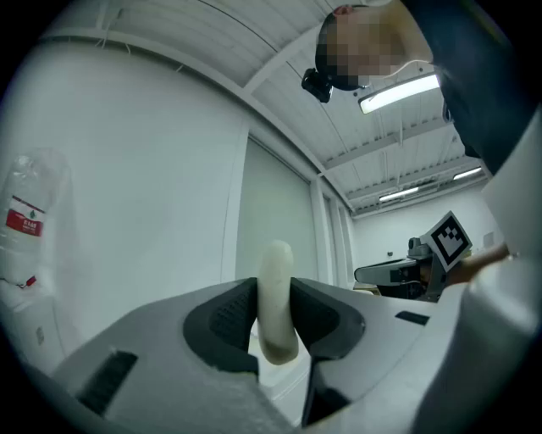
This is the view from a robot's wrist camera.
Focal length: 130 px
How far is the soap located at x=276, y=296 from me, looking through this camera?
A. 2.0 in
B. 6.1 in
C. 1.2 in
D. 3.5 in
D
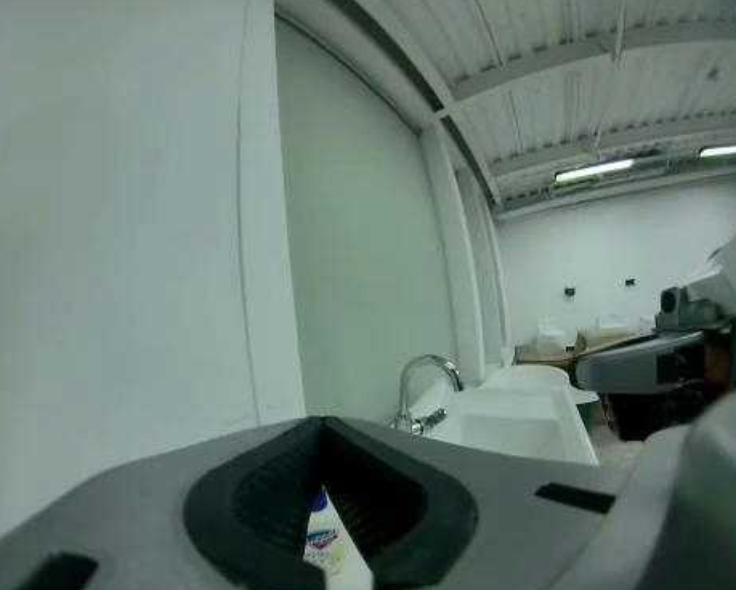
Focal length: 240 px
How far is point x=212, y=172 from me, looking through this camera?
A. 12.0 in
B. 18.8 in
A
